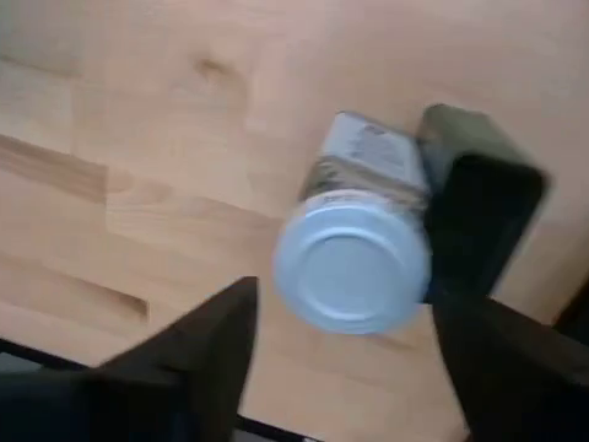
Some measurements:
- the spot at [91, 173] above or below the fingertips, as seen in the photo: above
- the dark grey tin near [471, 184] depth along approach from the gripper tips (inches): 0.9
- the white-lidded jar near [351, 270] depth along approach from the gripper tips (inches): 0.3
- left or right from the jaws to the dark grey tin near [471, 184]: right
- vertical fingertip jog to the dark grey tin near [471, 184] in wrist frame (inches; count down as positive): -0.9
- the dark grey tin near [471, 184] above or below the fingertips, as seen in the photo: above
